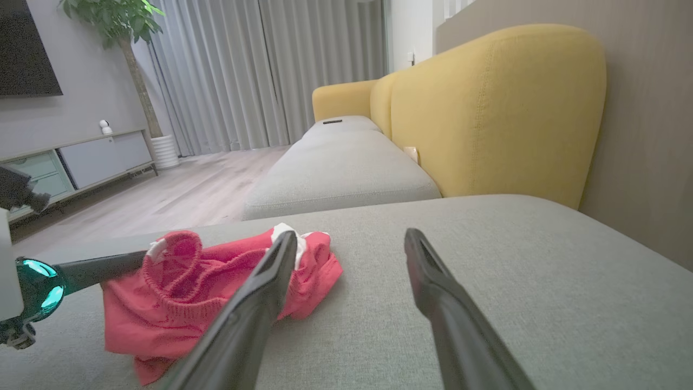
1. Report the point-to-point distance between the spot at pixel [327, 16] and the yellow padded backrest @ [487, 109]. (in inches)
138.9 inches.
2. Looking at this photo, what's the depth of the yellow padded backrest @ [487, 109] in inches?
22.2 inches.
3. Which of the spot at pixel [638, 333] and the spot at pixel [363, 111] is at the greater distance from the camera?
The spot at pixel [363, 111].
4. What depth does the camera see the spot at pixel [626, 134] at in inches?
20.7 inches.
